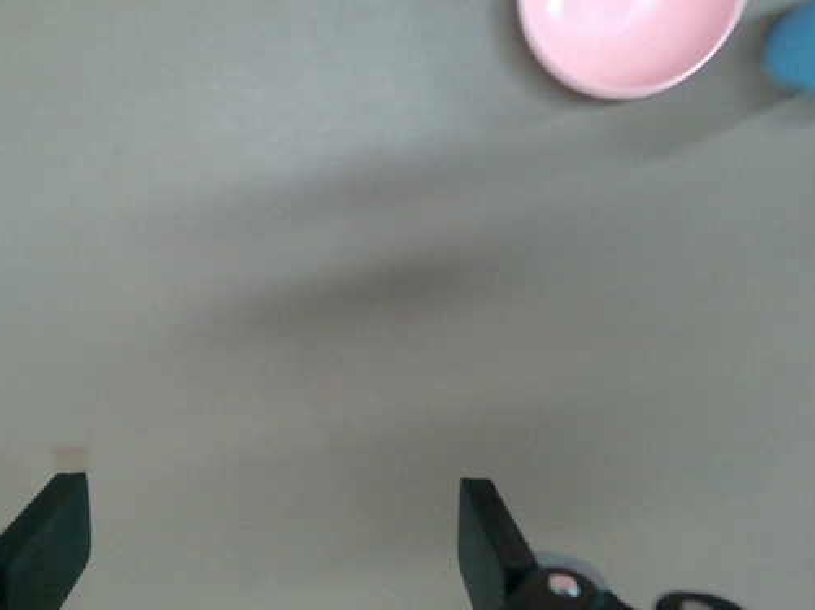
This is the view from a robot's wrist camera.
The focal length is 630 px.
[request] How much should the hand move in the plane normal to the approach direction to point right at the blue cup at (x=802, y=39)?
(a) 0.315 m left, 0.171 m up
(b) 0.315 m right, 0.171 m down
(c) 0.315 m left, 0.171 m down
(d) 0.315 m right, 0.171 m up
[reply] d
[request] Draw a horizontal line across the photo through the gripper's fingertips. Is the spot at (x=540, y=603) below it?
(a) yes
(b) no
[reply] a
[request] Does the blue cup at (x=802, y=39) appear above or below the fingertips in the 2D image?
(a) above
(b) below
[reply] a
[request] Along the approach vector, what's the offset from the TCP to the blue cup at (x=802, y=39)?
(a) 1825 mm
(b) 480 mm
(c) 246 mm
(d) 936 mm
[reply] c
